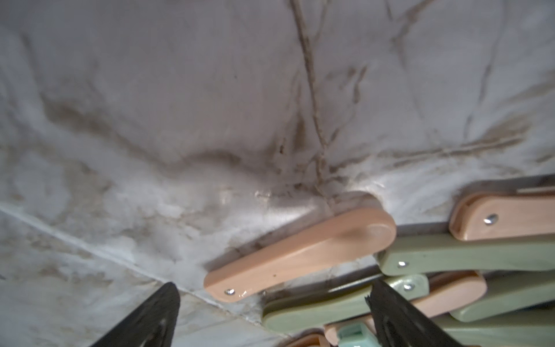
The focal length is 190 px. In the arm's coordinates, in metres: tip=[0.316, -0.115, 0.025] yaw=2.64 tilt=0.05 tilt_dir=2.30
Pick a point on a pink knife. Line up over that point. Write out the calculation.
Pink knife: pixel (300, 255)
Spot straight below the gripper: (273, 279)
Offset right in the picture ~ 0.013 m
Offset up in the picture ~ 0.018 m
Picture right, in the arm's axes = (cos(yaw), sin(yaw)) = (cos(2.64), sin(2.64)) = (-0.877, 0.481)
Picture up, in the arm's axes = (-sin(yaw), cos(yaw)) = (-0.481, -0.877)
Move = offset right * picture right + offset up * picture up = 0.013 * (-0.877, 0.481) + 0.018 * (-0.481, -0.877) = (-0.020, -0.010) m
Target = tip + move = (0.316, -0.115) + (-0.020, -0.010) = (0.296, -0.125) m
Distance to move = sqrt((-0.020)**2 + (-0.010)**2) = 0.022 m
Lined up already (within 0.02 m)? 0.022 >= 0.02, so no
